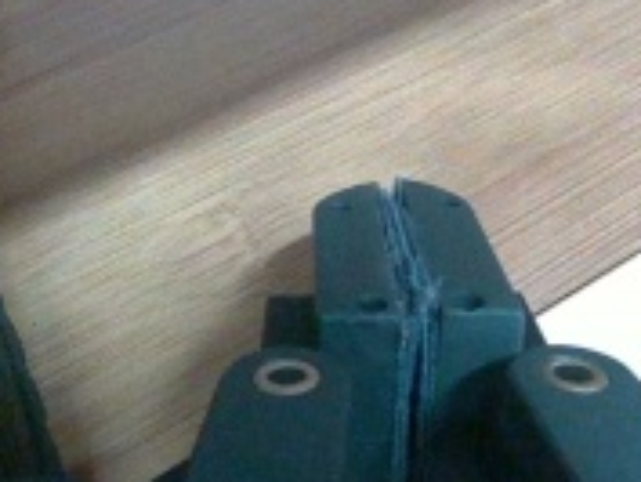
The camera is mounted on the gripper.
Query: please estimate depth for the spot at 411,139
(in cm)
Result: Roughly 13.3 centimeters from the viewpoint.
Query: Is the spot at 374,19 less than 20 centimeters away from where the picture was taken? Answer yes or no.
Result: Yes.
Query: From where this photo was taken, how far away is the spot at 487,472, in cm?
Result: About 7.7 centimeters from the camera.
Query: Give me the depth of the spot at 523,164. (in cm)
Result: The camera is 13.0 centimeters from the spot at 523,164.
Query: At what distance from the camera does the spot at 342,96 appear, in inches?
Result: 5.5 inches.
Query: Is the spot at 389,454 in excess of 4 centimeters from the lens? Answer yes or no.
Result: Yes.
